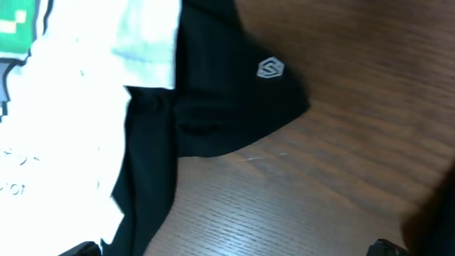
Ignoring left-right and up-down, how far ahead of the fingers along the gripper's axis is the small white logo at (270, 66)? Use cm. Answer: 14.6 cm
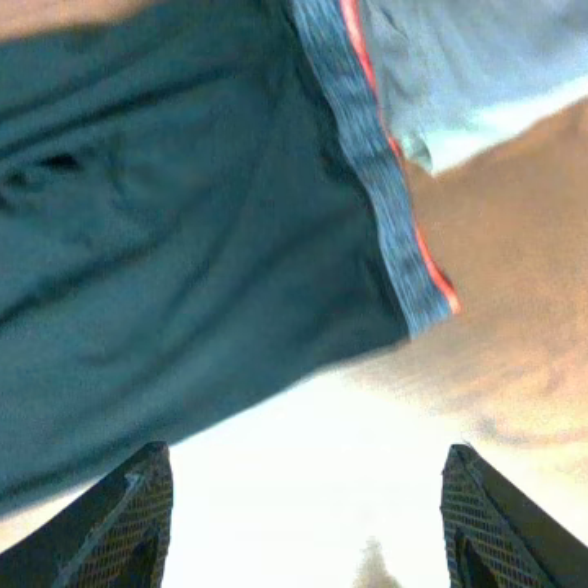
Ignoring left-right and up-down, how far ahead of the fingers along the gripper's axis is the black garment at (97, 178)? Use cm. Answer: 29.6 cm
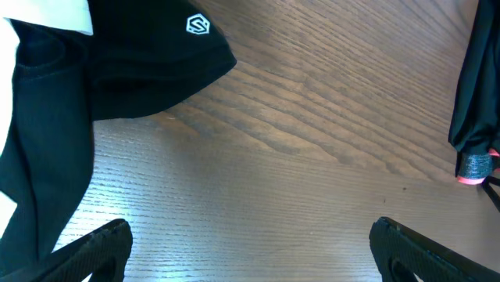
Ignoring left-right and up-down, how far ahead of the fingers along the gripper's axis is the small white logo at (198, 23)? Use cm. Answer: 14.0 cm
